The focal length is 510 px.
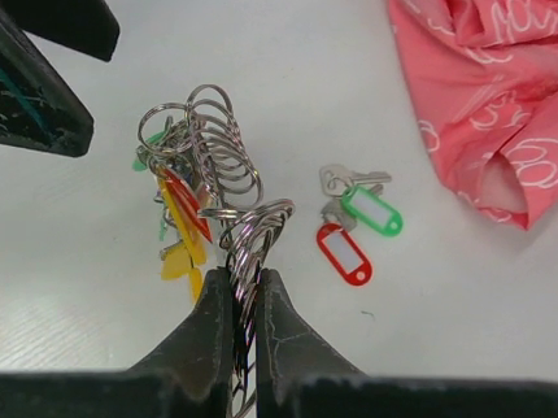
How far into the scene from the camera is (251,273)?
0.13 metres

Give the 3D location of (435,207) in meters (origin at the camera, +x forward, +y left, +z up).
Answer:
(0.377, -0.114, 0.001)

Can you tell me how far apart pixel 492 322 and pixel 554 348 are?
45 mm

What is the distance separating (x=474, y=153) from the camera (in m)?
0.36

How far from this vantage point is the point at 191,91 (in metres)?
0.38

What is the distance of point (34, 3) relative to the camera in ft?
0.53

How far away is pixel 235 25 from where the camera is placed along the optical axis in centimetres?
41.0

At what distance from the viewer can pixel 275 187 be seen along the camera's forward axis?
366 millimetres

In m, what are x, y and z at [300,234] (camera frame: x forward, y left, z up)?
(0.356, -0.015, -0.018)

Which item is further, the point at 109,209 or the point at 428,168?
the point at 428,168

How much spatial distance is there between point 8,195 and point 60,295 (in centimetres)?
8.1

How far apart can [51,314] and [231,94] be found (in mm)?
203

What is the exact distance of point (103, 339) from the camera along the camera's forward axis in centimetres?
31.4

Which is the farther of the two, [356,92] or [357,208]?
[356,92]

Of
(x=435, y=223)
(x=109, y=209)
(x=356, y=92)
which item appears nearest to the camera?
(x=109, y=209)

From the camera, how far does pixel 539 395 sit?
33mm

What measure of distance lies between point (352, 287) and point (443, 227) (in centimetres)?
8.3

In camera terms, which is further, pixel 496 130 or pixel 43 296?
pixel 496 130

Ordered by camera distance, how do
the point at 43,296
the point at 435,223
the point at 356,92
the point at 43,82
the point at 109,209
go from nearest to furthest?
the point at 43,82 → the point at 43,296 → the point at 109,209 → the point at 435,223 → the point at 356,92

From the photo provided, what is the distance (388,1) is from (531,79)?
129mm

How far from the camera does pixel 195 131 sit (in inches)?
7.51

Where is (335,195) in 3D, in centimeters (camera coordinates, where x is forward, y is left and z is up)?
(36.8, -4.0, 1.0)

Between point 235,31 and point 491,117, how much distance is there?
20.9 centimetres
